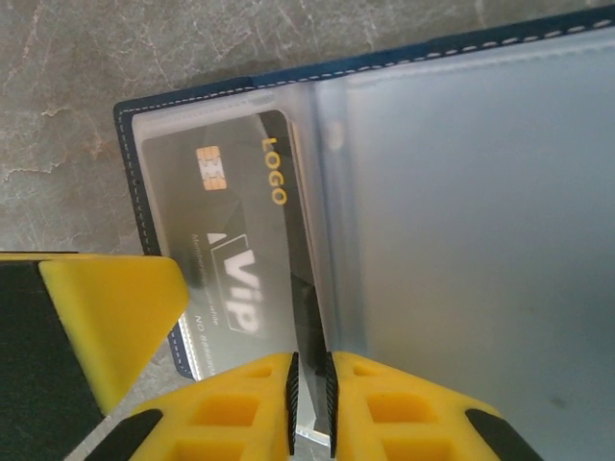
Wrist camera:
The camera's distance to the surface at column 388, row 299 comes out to 0.087 metres.
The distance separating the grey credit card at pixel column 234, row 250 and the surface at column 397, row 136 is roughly 0.052 metres.
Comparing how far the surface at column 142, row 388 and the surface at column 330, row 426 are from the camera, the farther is the surface at column 142, row 388.
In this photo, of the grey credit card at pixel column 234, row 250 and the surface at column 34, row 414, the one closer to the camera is the surface at column 34, row 414.
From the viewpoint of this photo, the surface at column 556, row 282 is 0.071 metres away.
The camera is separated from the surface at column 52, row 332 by 0.076 metres.
